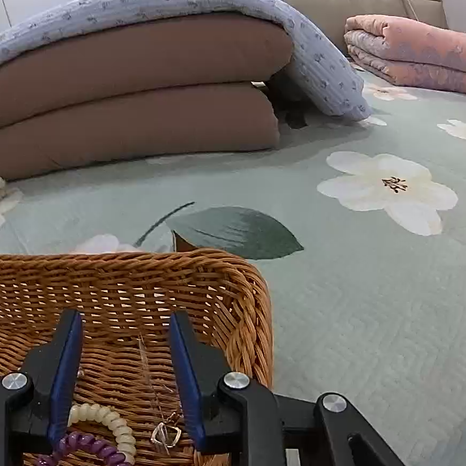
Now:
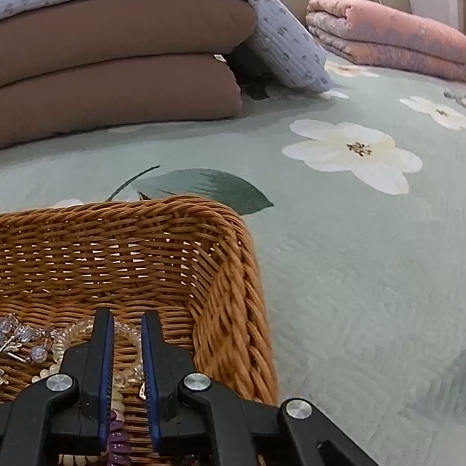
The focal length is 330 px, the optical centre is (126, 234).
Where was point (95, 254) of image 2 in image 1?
[122, 301]
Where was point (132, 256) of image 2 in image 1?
[157, 305]
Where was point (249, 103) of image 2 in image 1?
[287, 133]
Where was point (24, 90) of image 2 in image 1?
[63, 119]
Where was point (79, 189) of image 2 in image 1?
[114, 224]
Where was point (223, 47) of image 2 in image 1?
[261, 76]
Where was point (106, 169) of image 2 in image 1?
[143, 203]
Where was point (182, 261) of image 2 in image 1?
[205, 313]
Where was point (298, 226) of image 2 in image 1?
[326, 271]
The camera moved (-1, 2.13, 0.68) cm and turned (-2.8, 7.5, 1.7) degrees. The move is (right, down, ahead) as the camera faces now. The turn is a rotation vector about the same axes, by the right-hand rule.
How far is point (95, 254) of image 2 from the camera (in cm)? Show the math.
Same point in image 1: (122, 301)
Lens distortion: small
Corrected for the turn = (122, 301) rotated by (2.8, -7.5, -1.7) degrees = (80, 286)
Disparity in y = 286 - 254 = 32 px
Pixels from centre = 286 - 234 = 52 px
Depth = (focal length * move down - pixels from centre * move ahead) / disparity = (330 * 2.13 - 52 * 0.68) / 32 = (702.9 - 35.36) / 32 = 667.54 / 32 = 20.9 cm
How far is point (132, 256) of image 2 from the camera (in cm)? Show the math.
Same point in image 1: (157, 305)
Lens distortion: small
Corrected for the turn = (157, 305) rotated by (2.8, -7.5, -1.7) degrees = (115, 288)
Disparity in y = 288 - 256 = 32 px
Pixels from centre = 288 - 234 = 54 px
Depth = (focal length * move down - pixels from centre * move ahead) / disparity = (330 * 2.13 - 54 * 0.68) / 32 = (702.9 - 36.72) / 32 = 666.18 / 32 = 20.8 cm
